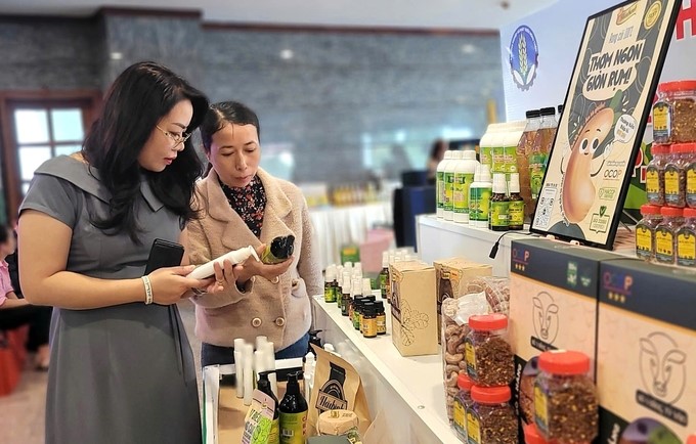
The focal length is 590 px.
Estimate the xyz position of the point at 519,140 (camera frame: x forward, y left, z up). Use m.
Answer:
(1.37, -0.39, 0.19)

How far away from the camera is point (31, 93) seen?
5.55 m

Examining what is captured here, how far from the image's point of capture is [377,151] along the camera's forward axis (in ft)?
23.1

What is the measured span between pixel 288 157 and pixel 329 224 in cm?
148

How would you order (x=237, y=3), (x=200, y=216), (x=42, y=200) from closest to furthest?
(x=42, y=200) → (x=200, y=216) → (x=237, y=3)

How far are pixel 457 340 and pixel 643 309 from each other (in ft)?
1.25

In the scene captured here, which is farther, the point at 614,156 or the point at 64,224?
the point at 64,224

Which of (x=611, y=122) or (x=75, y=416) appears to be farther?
(x=75, y=416)

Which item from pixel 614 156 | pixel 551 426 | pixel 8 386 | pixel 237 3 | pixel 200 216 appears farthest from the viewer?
pixel 237 3

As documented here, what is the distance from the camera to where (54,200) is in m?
1.35

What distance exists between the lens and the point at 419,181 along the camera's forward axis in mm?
5039

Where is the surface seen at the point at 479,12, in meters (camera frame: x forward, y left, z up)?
(6.34, -1.40, 2.23)

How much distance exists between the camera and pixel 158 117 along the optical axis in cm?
143

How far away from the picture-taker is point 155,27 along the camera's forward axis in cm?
543

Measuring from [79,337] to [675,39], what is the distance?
1.51 m

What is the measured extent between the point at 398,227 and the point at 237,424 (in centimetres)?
299

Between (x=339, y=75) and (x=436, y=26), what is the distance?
4.24ft

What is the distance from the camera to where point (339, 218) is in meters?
5.50

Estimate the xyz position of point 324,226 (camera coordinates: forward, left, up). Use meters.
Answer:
(5.40, 0.21, -0.04)

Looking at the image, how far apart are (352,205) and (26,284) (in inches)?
206

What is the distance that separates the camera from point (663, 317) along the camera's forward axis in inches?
25.9

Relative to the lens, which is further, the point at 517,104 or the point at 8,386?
the point at 8,386

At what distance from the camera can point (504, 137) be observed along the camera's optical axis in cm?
137
